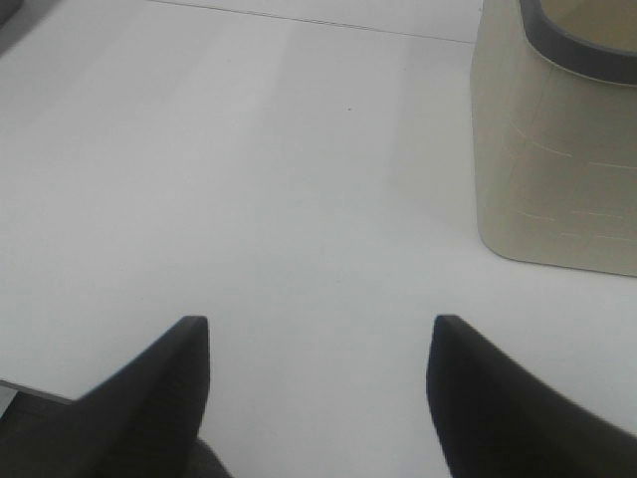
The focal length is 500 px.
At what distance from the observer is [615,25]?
0.55m

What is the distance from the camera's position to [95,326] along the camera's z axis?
1.300ft

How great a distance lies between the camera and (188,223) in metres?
0.47

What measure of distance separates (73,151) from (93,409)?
50.9 centimetres

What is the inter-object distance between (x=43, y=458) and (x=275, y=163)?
0.46 meters

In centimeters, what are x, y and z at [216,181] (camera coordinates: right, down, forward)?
(-10.3, -4.0, 50.0)

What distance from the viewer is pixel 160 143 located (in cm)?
53.5

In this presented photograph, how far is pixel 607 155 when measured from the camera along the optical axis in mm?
330

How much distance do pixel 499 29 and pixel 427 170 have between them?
146 millimetres

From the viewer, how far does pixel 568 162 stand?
34.1cm

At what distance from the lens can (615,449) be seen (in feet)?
0.22

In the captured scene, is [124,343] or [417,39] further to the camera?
[417,39]

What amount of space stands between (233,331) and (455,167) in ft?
0.92

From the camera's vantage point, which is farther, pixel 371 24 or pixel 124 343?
pixel 371 24

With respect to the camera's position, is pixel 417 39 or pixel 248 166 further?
pixel 417 39

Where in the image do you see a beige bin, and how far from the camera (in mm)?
[557,150], 337 mm

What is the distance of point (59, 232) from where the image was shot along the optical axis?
45.5 cm

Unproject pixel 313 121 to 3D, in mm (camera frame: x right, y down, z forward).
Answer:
(-6, -113, 561)
